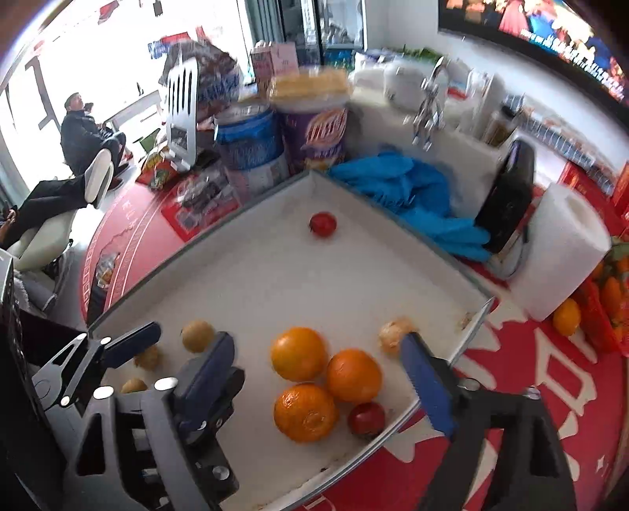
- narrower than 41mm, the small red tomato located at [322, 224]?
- Yep
